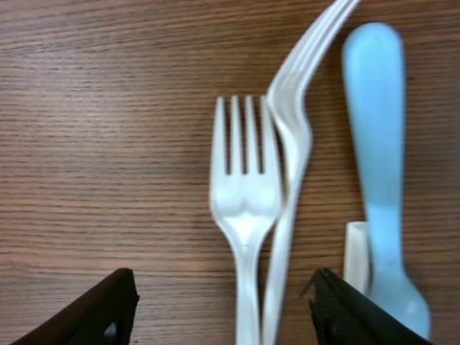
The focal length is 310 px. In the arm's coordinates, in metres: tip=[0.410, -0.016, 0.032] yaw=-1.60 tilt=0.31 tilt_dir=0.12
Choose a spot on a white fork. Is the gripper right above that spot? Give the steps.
White fork: pixel (243, 192)
Where the gripper would land: (228, 241)
Gap right in the image ~ 0.006 m
Gap up in the image ~ 0.022 m
Image right, in the arm's axes = (cos(yaw), sin(yaw)) = (cos(-1.60), sin(-1.60)) = (-0.029, -1.000)
Image up, in the arm's axes = (-sin(yaw), cos(yaw)) = (1.000, -0.029)
Move = gap right * image right + gap up * image up = 0.006 * (-0.029, -1.000) + 0.022 * (1.000, -0.029) = (0.022, -0.007) m
Goal = tip + move = (0.410, -0.016) + (0.022, -0.007) = (0.432, -0.023) m
Distance to move = sqrt(0.022**2 + (-0.007)**2) = 0.023 m
Lined up (within 0.02 m)? 0.023 >= 0.02, so no
